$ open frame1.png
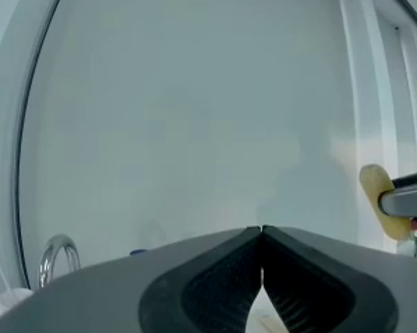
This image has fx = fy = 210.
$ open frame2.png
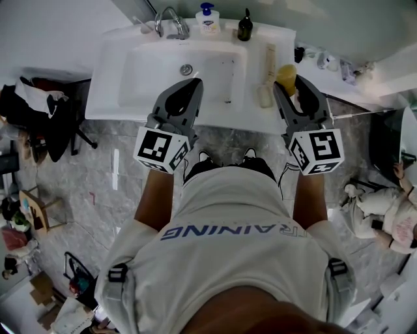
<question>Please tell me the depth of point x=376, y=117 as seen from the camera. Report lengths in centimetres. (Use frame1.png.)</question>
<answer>95.1cm</answer>
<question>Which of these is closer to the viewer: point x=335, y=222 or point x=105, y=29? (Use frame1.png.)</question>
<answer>point x=105, y=29</answer>
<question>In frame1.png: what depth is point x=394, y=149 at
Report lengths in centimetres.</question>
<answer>97.1cm</answer>
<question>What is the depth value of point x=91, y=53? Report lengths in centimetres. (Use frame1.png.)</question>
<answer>62.2cm</answer>
